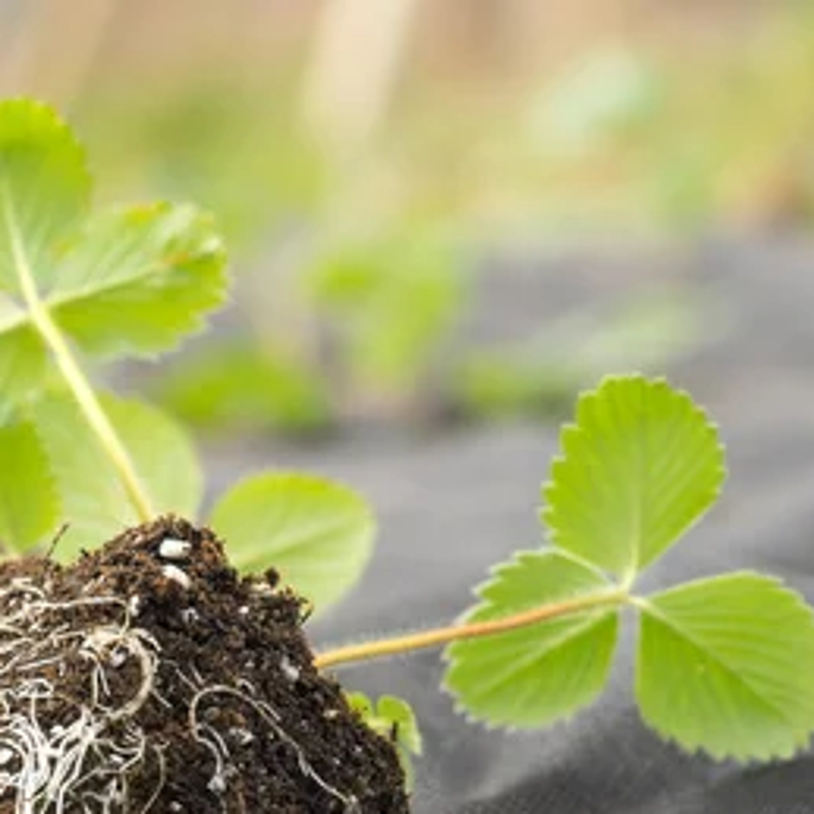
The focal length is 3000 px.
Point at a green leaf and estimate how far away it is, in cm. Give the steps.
Position in the image: (630, 476)
Endpoints: (586, 561), (677, 391)
Size in pixels = √((677 - 586)² + (561 - 391)²) = 193 px
Actual size ≈ 1.7 cm
Depth = focal length · actual size / size in pixels = 3000 · 1.7 / 193 = 26.4 cm
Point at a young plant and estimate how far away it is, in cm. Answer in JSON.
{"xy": [171, 677], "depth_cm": 25.2}
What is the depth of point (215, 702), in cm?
25.4
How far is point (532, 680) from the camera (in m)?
0.281
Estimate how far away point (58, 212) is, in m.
0.274
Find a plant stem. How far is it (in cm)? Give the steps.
Position in the image: (466, 630)
Endpoints: (315, 661), (630, 595)
Size in pixels = √((630 - 315)² + (661 - 595)²) = 322 px
Actual size ≈ 2.8 cm
Depth = focal length · actual size / size in pixels = 3000 · 2.8 / 322 = 26.1 cm
